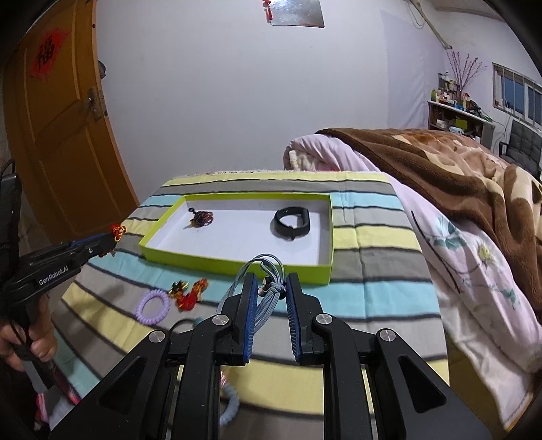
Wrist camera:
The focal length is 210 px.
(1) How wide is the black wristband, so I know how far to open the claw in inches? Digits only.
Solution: 2.0
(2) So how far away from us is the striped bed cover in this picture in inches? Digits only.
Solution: 8.3
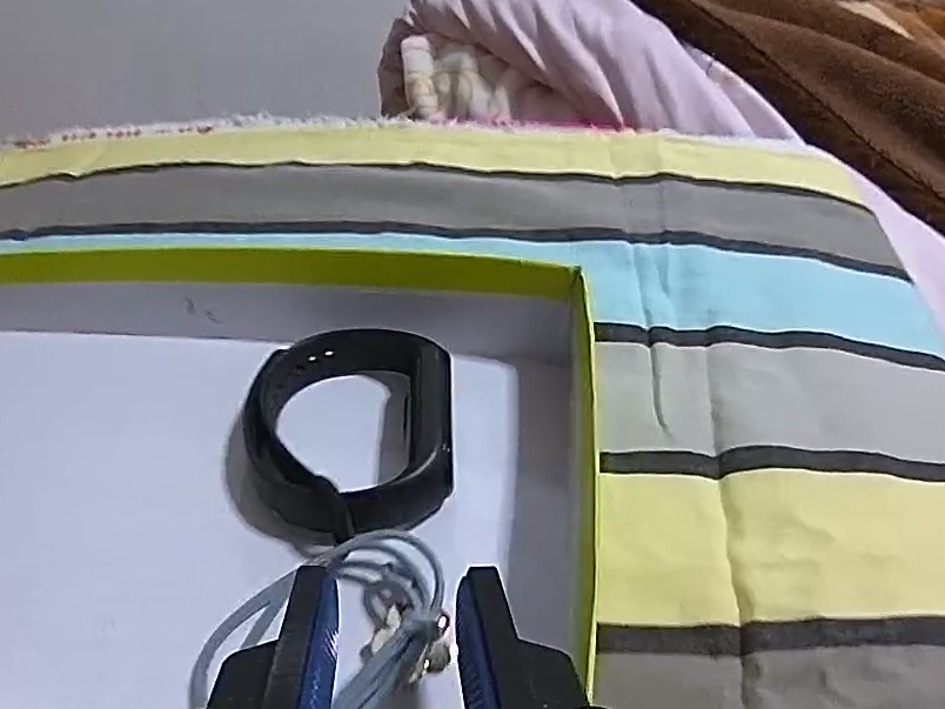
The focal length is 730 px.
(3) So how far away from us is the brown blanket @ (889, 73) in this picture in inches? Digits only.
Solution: 15.4
